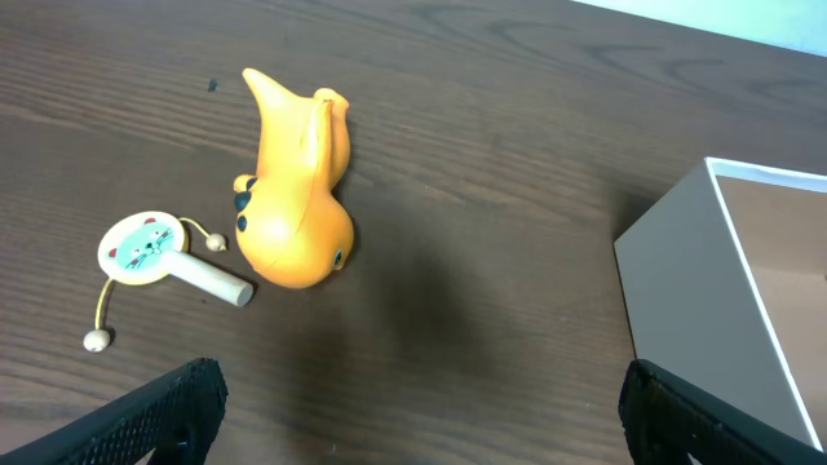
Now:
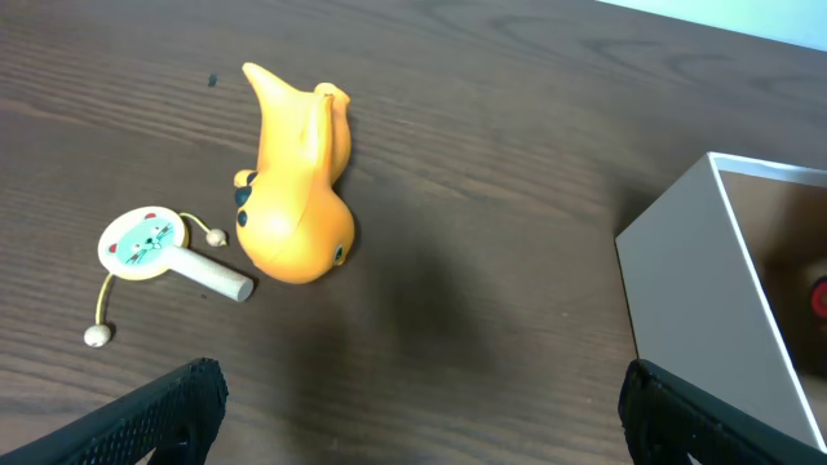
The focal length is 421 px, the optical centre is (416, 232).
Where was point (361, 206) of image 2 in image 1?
[360, 210]
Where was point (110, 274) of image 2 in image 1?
[110, 279]
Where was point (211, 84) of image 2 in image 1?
[211, 89]
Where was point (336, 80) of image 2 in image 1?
[335, 85]
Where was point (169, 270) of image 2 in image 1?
[169, 275]
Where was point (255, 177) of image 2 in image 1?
[254, 182]
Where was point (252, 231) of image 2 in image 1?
[252, 237]
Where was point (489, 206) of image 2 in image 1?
[487, 210]
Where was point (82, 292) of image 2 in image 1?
[81, 297]
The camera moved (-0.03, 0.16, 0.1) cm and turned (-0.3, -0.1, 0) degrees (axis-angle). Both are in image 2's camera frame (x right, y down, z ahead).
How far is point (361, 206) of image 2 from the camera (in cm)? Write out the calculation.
Same point in image 1: (360, 210)
Lens distortion: small
Corrected for the turn = (360, 210) rotated by (0.3, 0.1, 0) degrees = (361, 208)
Disparity in y = 208 − 206 = 2 px, too small to triangulate
Depth by eye ≈ 30.8 cm
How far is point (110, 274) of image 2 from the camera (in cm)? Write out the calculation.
Same point in image 1: (110, 279)
Lens distortion: small
Corrected for the turn = (110, 279) rotated by (0.3, 0.1, 0) degrees = (111, 277)
Disparity in y = 277 − 274 = 3 px, too small to triangulate
Depth by eye ≈ 25.4 cm
